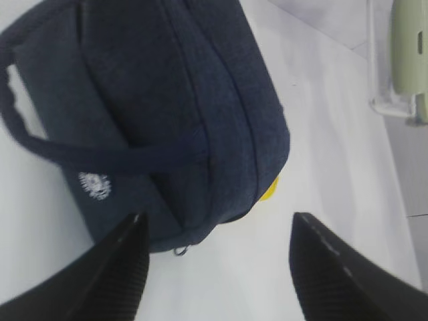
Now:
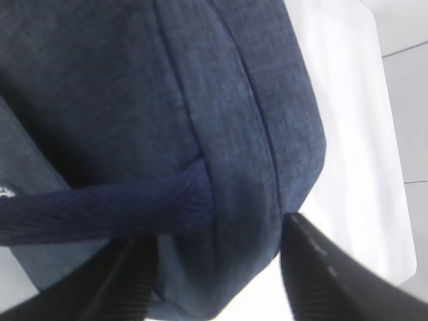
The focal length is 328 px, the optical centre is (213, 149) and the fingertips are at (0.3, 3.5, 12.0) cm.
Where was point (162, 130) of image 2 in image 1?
[182, 112]
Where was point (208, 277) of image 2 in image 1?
[204, 187]
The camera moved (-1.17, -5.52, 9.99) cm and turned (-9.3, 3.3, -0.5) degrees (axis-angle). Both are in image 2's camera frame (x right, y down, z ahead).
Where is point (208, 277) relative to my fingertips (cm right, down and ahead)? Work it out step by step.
Match in image 1: (204, 187)
Lens distortion: small
With the camera's turn undone = (204, 187) rotated by (9.3, -3.3, 0.5) degrees = (185, 133)
Disparity in y = 133 - 277 = -144 px
Pixels from centre = 133 - 149 = -16 px
Depth = (focal length * move down - pixels from centre * move ahead) / disparity = (328 * (-5.52) - (-16) * 9.99) / (-144) = (-1810.56 - (-159.84)) / (-144) = -1650.72 / (-144) = 11.5 cm
Right of the camera = (x - centre x) * depth / focal length = (208 - 213) * 11.5 / 328 = -0.2 cm
Down from the camera = (y - centre y) * depth / focal length = (277 - 149) * 11.5 / 328 = 4.5 cm
From the fingertips = (right, down, depth) - fingertips = (-0.2, 4.5, 11.5) - (0.3, 3.5, 12.0) = (-0.5, 1.0, -0.5) cm
Between the fingers? yes
